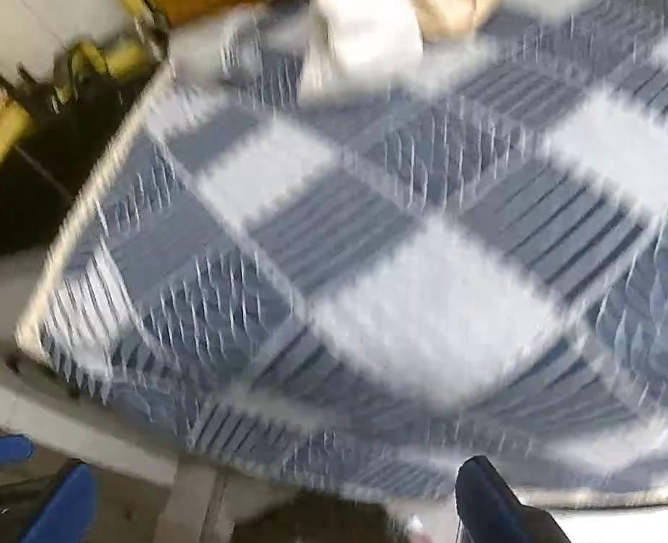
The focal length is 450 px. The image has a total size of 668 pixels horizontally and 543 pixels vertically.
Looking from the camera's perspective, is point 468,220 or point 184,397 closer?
point 468,220

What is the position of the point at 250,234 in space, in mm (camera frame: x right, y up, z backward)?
(-44, 20, -238)

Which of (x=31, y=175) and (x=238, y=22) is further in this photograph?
(x=31, y=175)

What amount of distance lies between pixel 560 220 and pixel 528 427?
9.5cm

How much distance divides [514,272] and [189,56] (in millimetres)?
310

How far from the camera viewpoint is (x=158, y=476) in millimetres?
1046

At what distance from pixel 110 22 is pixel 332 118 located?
558mm

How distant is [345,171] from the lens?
0.794ft

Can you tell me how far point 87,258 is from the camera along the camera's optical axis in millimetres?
283

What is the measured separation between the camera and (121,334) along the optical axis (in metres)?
0.231

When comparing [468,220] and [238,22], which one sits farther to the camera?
[238,22]

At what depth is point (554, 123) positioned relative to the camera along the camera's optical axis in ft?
0.703

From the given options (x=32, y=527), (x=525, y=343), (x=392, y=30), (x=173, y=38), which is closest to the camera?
(x=32, y=527)

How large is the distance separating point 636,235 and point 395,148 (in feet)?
0.437

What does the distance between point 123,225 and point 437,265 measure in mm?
218

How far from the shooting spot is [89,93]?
55.3 cm

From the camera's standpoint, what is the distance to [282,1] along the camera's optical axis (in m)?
0.436

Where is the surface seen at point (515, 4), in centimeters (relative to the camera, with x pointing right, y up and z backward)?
(15.6, 22.6, -30.2)

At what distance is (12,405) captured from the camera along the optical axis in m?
0.672

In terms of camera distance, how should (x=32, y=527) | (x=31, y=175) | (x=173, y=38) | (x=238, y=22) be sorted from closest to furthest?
1. (x=32, y=527)
2. (x=238, y=22)
3. (x=173, y=38)
4. (x=31, y=175)

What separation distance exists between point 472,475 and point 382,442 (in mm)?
212

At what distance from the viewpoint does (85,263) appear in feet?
0.920

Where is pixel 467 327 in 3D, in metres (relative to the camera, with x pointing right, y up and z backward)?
(0.052, -0.020, -0.167)
